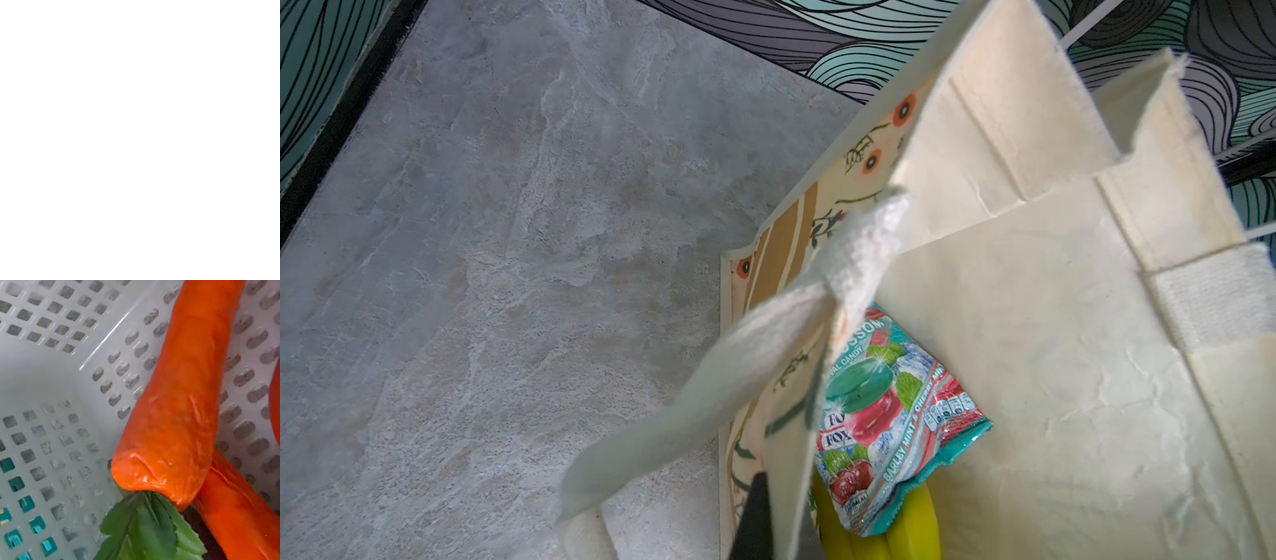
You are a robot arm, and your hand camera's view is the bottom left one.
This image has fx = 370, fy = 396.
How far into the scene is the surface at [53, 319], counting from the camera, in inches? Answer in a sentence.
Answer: The z-distance from the camera to the surface at [53, 319] is 7.6 in.
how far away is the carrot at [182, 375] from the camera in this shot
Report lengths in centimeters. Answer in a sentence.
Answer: From the lens, the carrot at [182, 375] is about 16.0 cm away.
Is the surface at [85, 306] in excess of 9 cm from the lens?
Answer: Yes.
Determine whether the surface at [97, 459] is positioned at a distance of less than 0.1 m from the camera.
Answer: No.
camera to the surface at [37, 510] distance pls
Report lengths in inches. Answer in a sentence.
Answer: Relative to the camera, the surface at [37, 510] sits at a depth of 6.5 in.
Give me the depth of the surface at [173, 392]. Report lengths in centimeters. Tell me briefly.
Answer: The surface at [173, 392] is at a depth of 15.8 cm.
